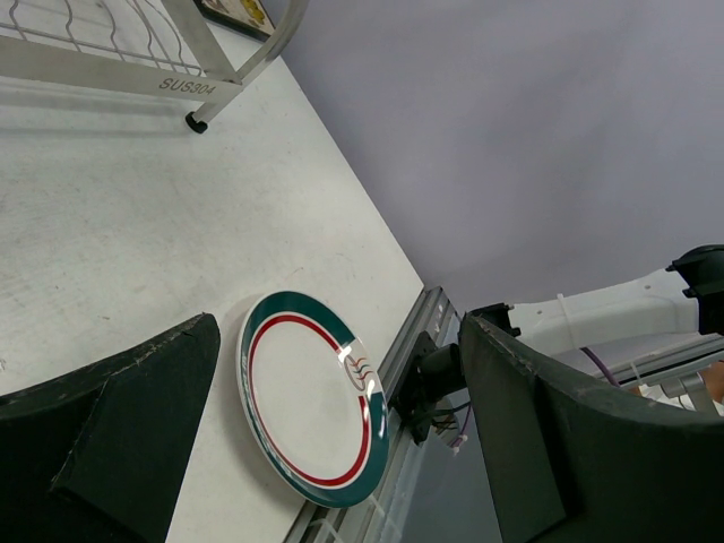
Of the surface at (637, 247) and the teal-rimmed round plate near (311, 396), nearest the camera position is the teal-rimmed round plate near (311, 396).
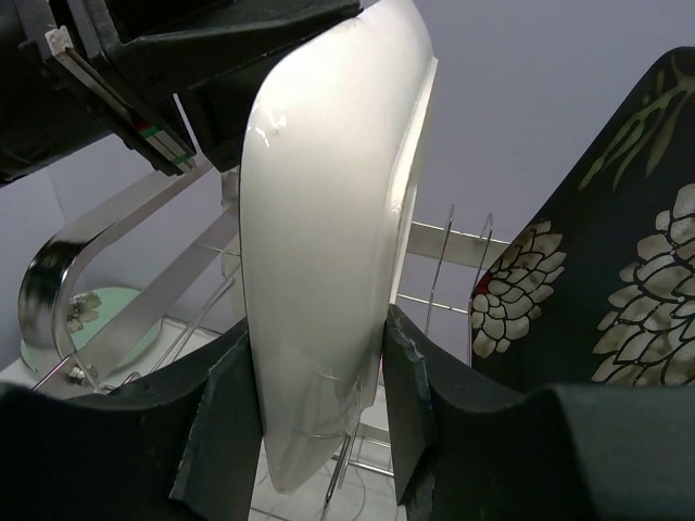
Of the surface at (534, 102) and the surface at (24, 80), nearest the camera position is the surface at (24, 80).
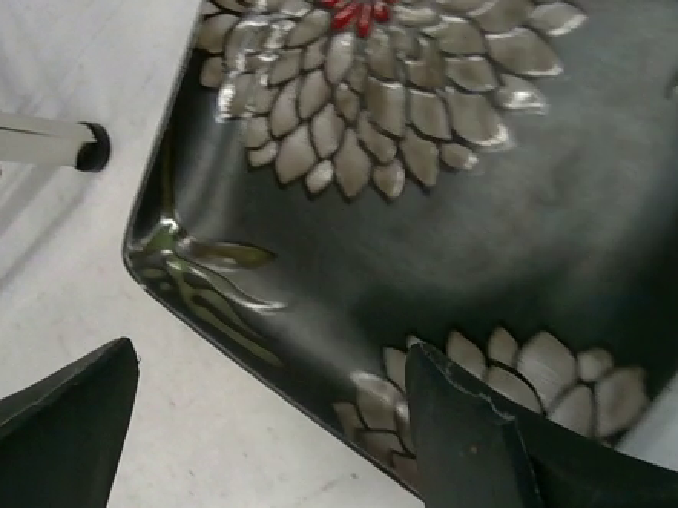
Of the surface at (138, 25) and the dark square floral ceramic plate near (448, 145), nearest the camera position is the dark square floral ceramic plate near (448, 145).
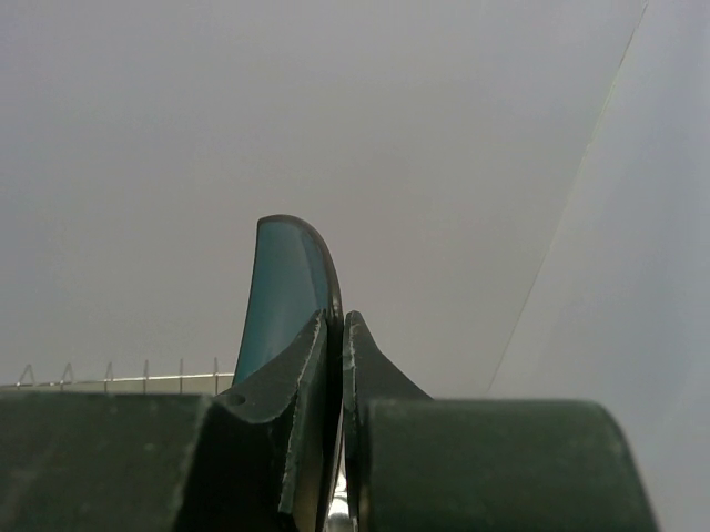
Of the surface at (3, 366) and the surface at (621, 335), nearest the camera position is the surface at (3, 366).
